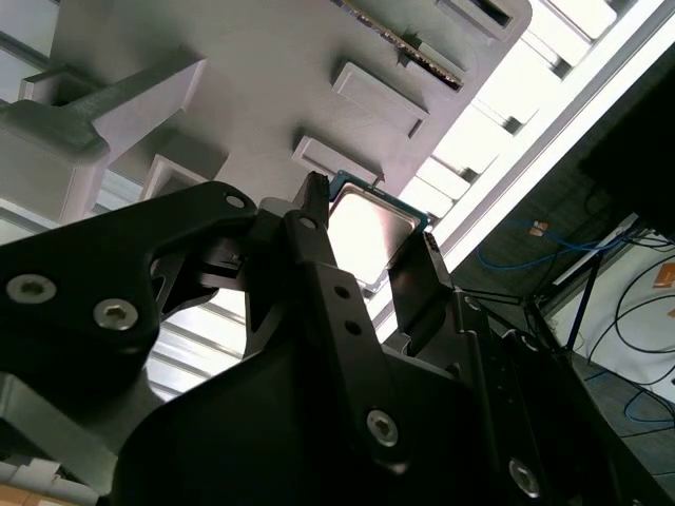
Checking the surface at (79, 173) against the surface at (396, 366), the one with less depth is the surface at (396, 366).
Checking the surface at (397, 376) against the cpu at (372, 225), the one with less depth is the surface at (397, 376).
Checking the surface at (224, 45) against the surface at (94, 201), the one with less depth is the surface at (94, 201).
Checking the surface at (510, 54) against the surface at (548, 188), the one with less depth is the surface at (510, 54).
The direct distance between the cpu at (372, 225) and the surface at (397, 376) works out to 0.074 m.
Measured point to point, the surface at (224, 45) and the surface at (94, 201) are 0.133 m apart.
